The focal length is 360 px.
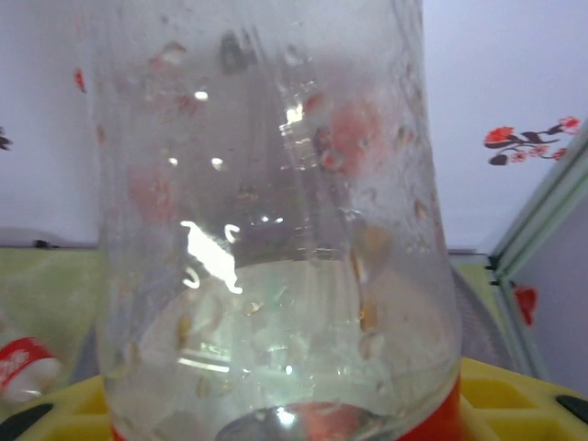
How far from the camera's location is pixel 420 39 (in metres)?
0.356

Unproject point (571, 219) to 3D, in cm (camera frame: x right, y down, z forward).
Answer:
(37.1, -0.3, 47.9)

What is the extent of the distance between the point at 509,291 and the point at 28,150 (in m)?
0.756

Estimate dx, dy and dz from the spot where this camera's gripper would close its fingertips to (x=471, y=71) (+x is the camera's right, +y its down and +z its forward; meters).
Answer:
(0.183, -0.195, 0.281)

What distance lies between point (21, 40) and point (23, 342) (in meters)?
0.353

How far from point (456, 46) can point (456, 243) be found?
0.337 metres

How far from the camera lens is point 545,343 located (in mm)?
522

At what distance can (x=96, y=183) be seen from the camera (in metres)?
0.506

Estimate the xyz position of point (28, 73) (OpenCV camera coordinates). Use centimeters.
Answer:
(-29.3, -16.2, 38.7)

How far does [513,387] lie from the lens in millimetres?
65

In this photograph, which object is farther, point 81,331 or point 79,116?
point 81,331

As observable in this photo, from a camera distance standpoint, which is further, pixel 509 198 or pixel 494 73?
pixel 509 198

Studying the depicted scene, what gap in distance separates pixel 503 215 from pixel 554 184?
0.084 meters

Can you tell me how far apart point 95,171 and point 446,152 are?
0.471 metres

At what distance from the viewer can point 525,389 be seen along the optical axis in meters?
0.065

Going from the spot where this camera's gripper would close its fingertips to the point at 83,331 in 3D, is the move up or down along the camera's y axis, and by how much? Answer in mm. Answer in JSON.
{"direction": "down", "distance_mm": 123}

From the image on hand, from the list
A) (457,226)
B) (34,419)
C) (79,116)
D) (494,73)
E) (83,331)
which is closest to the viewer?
(34,419)

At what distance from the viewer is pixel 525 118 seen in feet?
1.358

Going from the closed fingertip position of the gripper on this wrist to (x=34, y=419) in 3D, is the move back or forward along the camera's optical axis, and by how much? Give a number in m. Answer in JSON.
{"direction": "back", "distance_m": 0.033}

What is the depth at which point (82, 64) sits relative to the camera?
378mm

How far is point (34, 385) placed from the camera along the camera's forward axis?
0.430 meters

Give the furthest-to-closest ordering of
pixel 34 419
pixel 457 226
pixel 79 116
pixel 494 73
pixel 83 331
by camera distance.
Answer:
pixel 457 226 > pixel 83 331 > pixel 79 116 > pixel 494 73 > pixel 34 419

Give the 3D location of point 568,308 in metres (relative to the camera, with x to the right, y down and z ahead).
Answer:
(0.370, 0.119, 0.482)

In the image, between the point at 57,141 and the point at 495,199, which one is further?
the point at 495,199

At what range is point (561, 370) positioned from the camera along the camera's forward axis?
0.489 metres

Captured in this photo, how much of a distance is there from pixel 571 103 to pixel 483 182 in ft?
0.434

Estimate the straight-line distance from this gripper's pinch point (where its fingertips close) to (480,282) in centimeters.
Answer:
56.1
